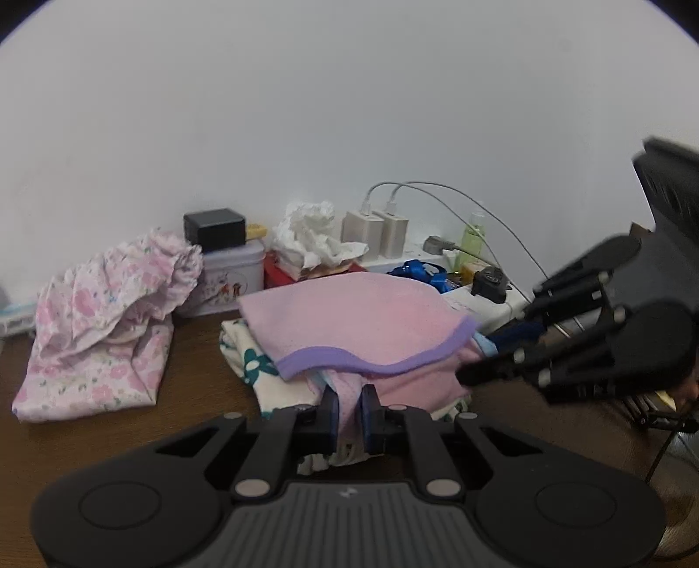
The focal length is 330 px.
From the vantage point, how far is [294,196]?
367 mm

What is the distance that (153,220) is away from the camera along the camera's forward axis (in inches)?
11.84

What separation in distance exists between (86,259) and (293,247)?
0.807 ft

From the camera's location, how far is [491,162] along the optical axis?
1.592ft

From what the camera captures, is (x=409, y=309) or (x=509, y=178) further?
(x=509, y=178)

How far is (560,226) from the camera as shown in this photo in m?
0.691

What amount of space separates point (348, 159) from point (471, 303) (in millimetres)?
231

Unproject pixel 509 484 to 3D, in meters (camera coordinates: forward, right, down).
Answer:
(0.057, 0.035, 0.036)

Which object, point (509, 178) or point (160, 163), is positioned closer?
point (160, 163)

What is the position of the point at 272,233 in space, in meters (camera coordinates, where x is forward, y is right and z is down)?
(0.324, -0.079, -0.086)

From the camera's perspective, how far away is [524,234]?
620 mm

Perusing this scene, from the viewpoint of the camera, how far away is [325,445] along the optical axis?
0.308ft

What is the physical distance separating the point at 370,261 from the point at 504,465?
1.129 ft

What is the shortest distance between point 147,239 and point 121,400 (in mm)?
144

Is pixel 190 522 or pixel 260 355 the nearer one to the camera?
pixel 190 522

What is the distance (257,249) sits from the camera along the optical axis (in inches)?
12.24

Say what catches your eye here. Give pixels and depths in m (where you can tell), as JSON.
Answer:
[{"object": "purple hem", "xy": [373, 369], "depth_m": 0.145}, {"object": "pink garment", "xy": [350, 319]}, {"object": "white wall", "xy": [306, 109], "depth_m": 0.319}, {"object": "chargers", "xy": [376, 232], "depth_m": 0.388}]

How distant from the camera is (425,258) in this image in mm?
410
